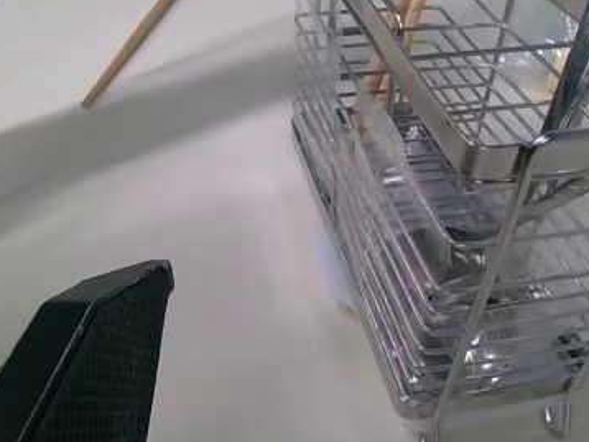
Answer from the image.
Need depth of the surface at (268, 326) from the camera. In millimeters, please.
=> Around 299 millimeters.
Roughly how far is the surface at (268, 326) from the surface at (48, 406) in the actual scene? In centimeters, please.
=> About 24.1 centimeters apart.
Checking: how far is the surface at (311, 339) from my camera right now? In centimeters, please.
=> Maybe 29.4 centimeters.
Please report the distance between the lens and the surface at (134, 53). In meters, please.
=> It's 0.485 meters away.
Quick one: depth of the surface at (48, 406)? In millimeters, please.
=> Somewhere near 61 millimeters.
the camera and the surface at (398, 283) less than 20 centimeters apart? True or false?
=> False.
